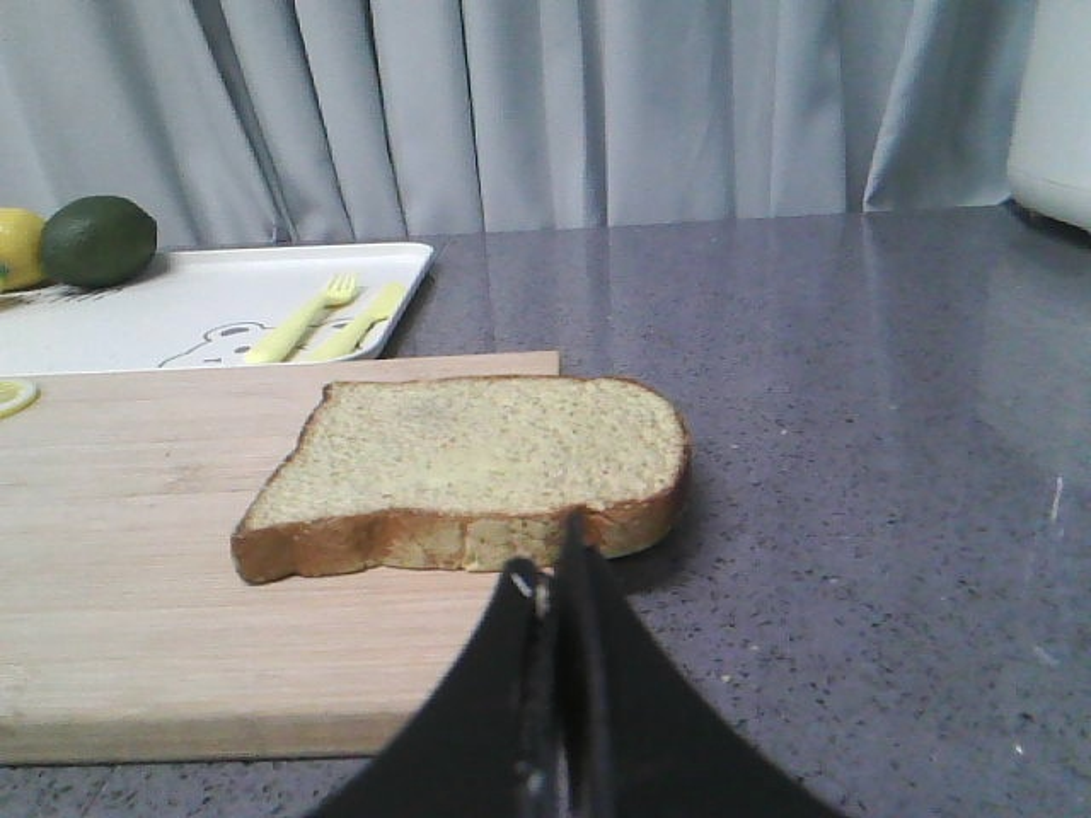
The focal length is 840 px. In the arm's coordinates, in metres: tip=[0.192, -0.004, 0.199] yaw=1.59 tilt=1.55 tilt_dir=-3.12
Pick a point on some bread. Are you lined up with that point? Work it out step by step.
Bread: pixel (456, 472)
Where the gripper would land if lowered vertically: below the image
Error right in the image ≈ -0.036 m
Error up in the image ≈ 0.149 m
Image right, in the arm's axes = (cos(yaw), sin(yaw)) = (cos(1.59), sin(1.59)) = (-0.019, 1.000)
Image up, in the arm's axes = (-sin(yaw), cos(yaw)) = (-1.000, -0.019)
Move = error right × image right + error up × image up = -0.036 × (-0.019, 1.000) + 0.149 × (-1.000, -0.019) = (-0.148, -0.039) m
Goal = tip + move = (0.192, -0.004) + (-0.148, -0.039) = (0.044, -0.043) m
Distance to move = √((-0.148)² + (-0.039)²) = 0.153 m
Lined up (within 0.02 m)? 0.153 ≥ 0.02, so no
